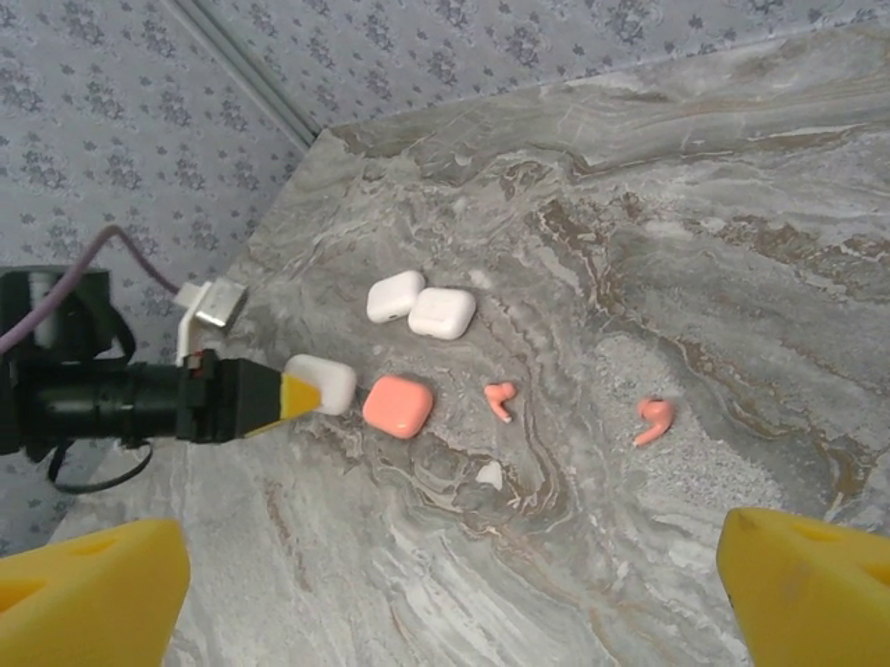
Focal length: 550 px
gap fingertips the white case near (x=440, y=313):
14.3 inches
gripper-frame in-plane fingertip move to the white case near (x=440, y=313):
0.2 inches left, 4.1 inches down
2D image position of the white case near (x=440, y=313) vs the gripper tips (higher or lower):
higher
